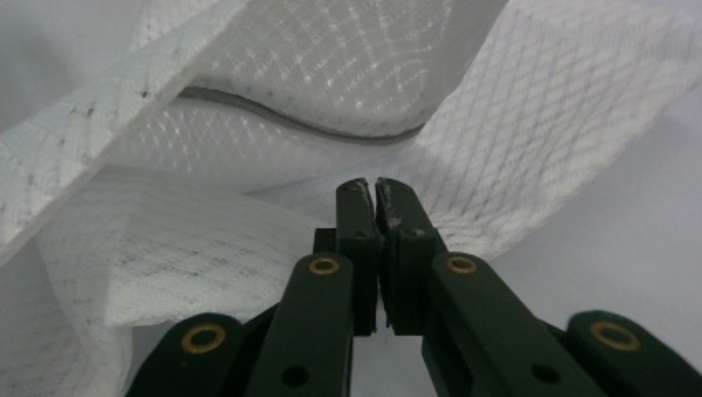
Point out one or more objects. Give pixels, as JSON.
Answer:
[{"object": "cloth", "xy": [331, 66]}]

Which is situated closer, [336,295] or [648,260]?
[336,295]

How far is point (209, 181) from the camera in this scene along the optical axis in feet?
0.515

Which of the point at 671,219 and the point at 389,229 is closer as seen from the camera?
the point at 389,229

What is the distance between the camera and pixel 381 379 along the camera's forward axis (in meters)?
0.118

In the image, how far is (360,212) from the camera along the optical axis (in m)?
0.087

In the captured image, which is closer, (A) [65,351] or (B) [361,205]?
(B) [361,205]

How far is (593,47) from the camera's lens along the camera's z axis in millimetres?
148

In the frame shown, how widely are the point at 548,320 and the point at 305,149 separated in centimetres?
10.7

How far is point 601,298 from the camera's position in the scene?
11.5 cm

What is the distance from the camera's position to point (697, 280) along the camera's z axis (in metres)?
0.111

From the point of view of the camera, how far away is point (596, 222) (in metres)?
0.123

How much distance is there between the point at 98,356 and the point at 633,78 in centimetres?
21.8

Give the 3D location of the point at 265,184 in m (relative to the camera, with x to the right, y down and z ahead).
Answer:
(-0.036, -0.006, 0.154)

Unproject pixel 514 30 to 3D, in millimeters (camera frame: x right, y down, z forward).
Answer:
(73, -74, 159)

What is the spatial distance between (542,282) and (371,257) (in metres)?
0.075

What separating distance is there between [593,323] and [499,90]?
0.114 meters

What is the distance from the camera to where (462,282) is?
0.066 m
